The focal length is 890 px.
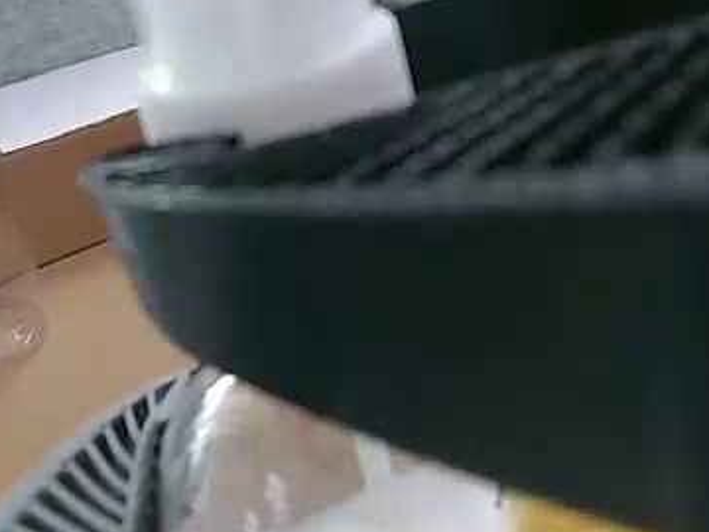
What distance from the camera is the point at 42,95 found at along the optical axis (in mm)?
458

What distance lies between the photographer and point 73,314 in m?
0.316

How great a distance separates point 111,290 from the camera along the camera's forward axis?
0.326 metres

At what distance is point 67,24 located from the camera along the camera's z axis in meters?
0.471

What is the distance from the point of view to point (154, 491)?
91mm

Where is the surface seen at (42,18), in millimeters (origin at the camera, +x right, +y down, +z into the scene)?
(-167, -132, 462)

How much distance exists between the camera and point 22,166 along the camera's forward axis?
0.319 metres

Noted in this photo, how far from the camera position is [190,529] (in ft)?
0.297

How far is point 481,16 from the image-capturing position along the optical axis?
0.083 meters

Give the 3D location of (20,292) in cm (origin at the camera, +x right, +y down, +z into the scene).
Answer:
(-12.2, 1.0, 32.0)

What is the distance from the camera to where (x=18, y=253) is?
0.311 meters
